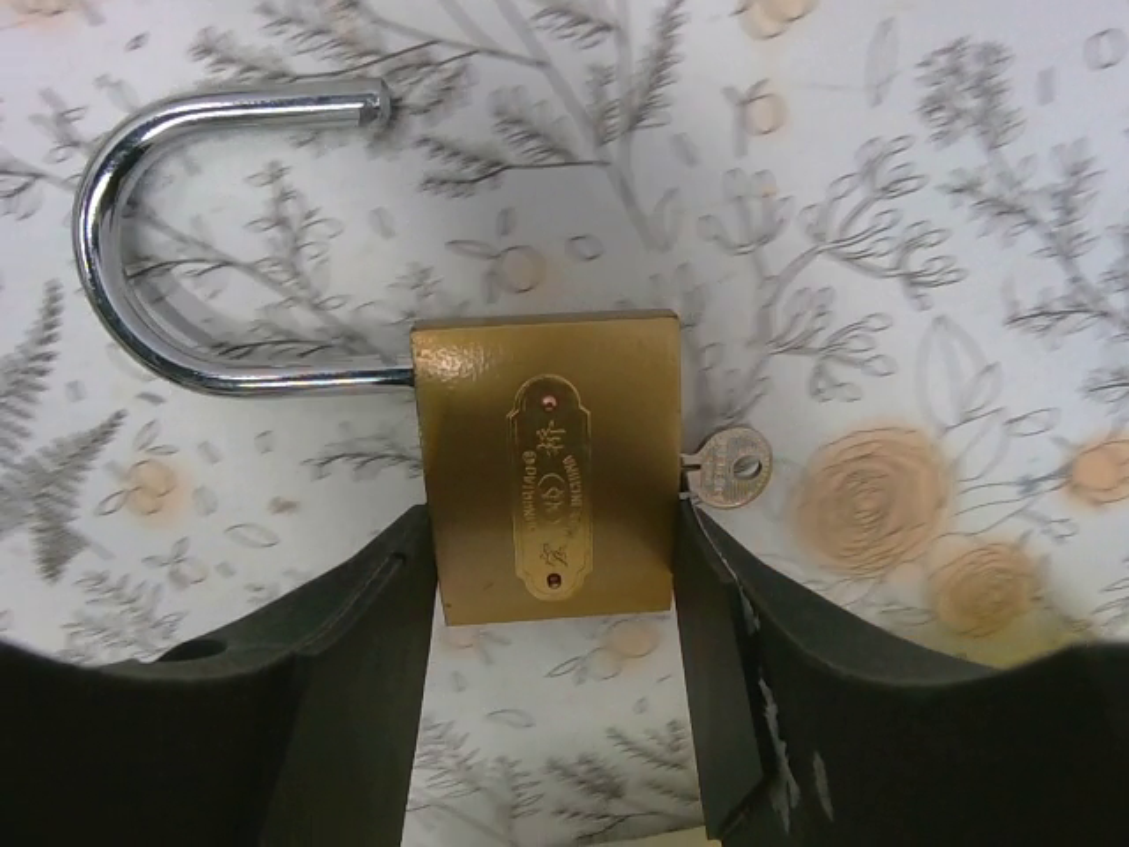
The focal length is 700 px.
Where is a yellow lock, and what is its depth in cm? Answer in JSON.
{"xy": [551, 415], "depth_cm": 13.6}
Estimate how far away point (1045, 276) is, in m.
0.142
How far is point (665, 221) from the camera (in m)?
0.136
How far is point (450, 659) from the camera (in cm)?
17.2
